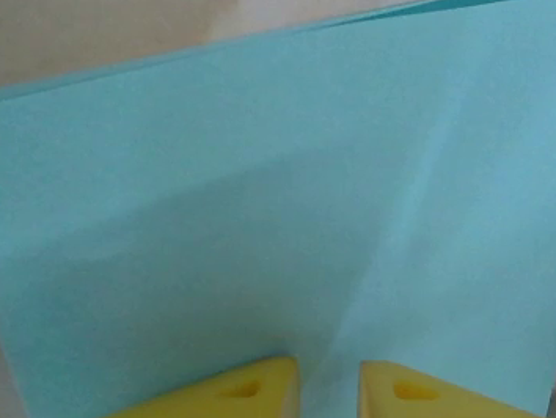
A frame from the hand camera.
In this image, the depth of the sheet at pixel <300, 206> is roughly 80 millimetres.
Looking through the camera, the spot at <338, 168> is about 81 millimetres away.
From the viewpoint of this photo, the spot at <54, 228> is 65 millimetres away.
The sheet at pixel <300, 206> and the spot at <54, 228> sit about 30 millimetres from each other.
The z-distance from the camera to the spot at <236, 381> is 84 millimetres.
Relative to the camera, the spot at <239, 189> sits at a depth of 74 millimetres.
The spot at <236, 381> and the spot at <338, 168> are 31 millimetres apart.
